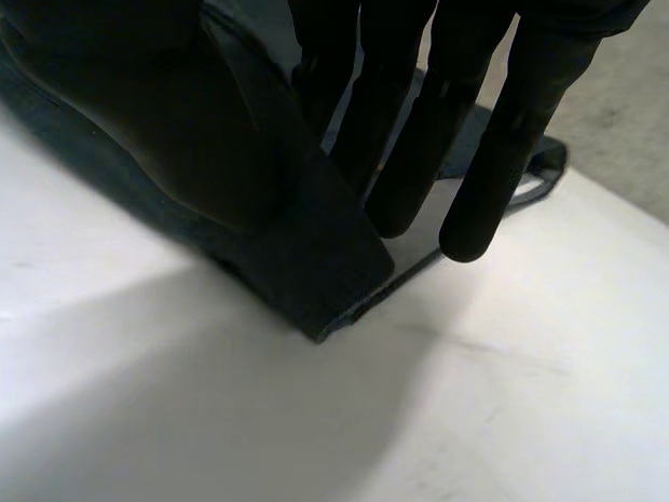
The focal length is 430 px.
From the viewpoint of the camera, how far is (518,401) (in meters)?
0.154

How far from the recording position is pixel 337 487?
0.344 feet

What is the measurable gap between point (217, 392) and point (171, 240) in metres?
0.062

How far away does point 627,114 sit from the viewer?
51.8 centimetres

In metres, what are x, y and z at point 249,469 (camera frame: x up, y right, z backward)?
(-0.052, -0.020, -0.101)

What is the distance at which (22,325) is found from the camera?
109mm

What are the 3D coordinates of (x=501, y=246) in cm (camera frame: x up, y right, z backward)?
(0.3, 9.9, -25.2)

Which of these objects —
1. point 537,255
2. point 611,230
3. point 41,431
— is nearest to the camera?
point 41,431

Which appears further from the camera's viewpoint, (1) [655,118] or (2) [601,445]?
(1) [655,118]

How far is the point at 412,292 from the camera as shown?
7.10 inches

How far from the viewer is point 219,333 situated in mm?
128

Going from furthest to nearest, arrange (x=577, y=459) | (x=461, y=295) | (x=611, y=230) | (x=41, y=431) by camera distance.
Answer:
(x=611, y=230)
(x=461, y=295)
(x=577, y=459)
(x=41, y=431)

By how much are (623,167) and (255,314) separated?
57.2cm

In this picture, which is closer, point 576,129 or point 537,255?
point 537,255

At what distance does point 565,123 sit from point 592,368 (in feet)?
1.542

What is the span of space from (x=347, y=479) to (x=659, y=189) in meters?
0.590

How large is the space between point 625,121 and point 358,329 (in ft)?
1.786

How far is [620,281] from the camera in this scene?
29.1 cm

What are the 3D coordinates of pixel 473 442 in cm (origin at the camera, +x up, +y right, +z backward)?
(-5.9, 4.3, -13.1)

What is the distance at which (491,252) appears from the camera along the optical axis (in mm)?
241

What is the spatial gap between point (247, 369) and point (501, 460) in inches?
3.23

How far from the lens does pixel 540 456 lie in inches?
5.40

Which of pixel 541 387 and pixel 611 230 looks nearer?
pixel 541 387
